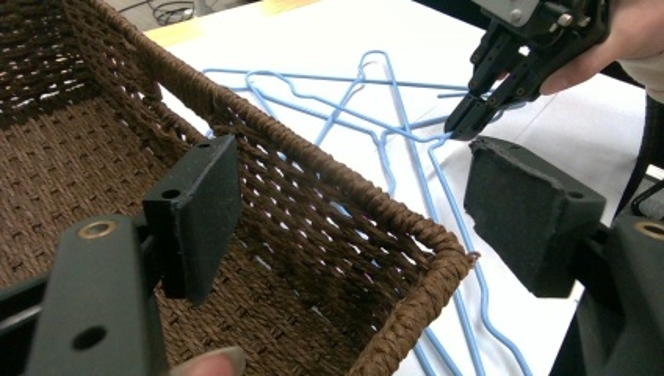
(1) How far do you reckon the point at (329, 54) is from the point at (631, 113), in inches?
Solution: About 15.4 inches
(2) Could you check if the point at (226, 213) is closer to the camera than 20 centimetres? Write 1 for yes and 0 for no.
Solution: 1
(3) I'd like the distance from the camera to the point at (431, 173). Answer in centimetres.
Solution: About 32.0 centimetres
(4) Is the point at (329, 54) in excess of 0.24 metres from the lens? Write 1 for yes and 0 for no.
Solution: 1
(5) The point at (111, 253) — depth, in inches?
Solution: About 2.5 inches
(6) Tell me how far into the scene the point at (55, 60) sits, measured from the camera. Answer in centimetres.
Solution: About 31.1 centimetres
